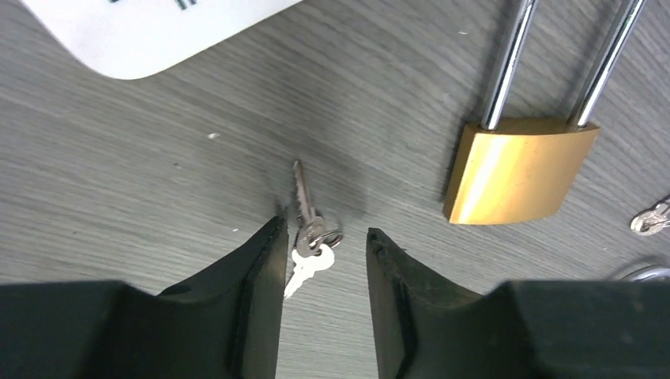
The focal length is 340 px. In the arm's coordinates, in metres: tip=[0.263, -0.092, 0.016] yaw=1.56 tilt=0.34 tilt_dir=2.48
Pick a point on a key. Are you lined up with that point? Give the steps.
Key: at (314, 264)
Going straight down, the gripper lands at: (324, 221)
Gap right in the picture ≈ -0.005 m
Gap up in the picture ≈ -0.026 m
Picture right, in the arm's axes = (cos(yaw), sin(yaw)) = (cos(1.56), sin(1.56)) = (0.011, 1.000)
Picture up, in the arm's axes = (-sin(yaw), cos(yaw)) = (-1.000, 0.011)
Move = gap right · picture right + gap up · picture up = -0.005 · (0.011, 1.000) + (-0.026) · (-1.000, 0.011) = (0.026, -0.005) m
Goal = tip + move = (0.263, -0.092) + (0.026, -0.005) = (0.289, -0.097) m
Length of the move = √(0.026² + (-0.005)²) = 0.026 m
Lined up (within 0.02 m)? 0.026 ≥ 0.02, so no
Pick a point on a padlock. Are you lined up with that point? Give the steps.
Padlock: at (522, 154)
Going straight down, the gripper lands at: (324, 221)
Gap right in the picture ≈ 0.078 m
Gap up in the picture ≈ 0.035 m
Picture right, in the arm's axes = (cos(yaw), sin(yaw)) = (cos(1.56), sin(1.56)) = (0.011, 1.000)
Picture up, in the arm's axes = (-sin(yaw), cos(yaw)) = (-1.000, 0.011)
Move = gap right · picture right + gap up · picture up = 0.078 · (0.011, 1.000) + 0.035 · (-1.000, 0.011) = (-0.034, 0.078) m
Goal = tip + move = (0.263, -0.092) + (-0.034, 0.078) = (0.229, -0.014) m
Length of the move = √((-0.034)² + 0.078²) = 0.085 m
Lined up (within 0.02 m)? 0.085 ≥ 0.02, so no
